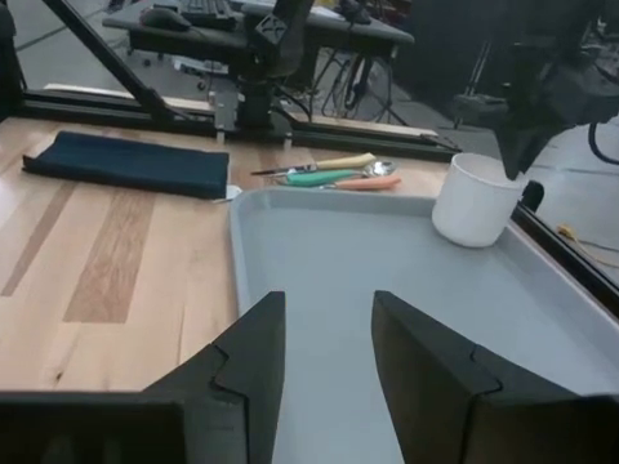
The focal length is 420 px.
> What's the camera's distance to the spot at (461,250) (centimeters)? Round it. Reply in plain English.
Relative to the camera, the spot at (461,250) sits at a depth of 51 centimeters.
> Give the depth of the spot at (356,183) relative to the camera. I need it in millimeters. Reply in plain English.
The spot at (356,183) appears at a camera distance of 592 millimeters.
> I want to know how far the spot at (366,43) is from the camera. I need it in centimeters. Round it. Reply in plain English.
Seen from the camera, the spot at (366,43) lies at a depth of 112 centimeters.
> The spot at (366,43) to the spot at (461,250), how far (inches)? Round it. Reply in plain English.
The distance separating the spot at (366,43) and the spot at (461,250) is roughly 32 inches.
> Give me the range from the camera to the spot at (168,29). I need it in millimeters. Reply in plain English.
From where the picture was taken, the spot at (168,29) is about 1022 millimeters away.
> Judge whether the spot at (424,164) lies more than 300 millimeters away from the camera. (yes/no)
Yes
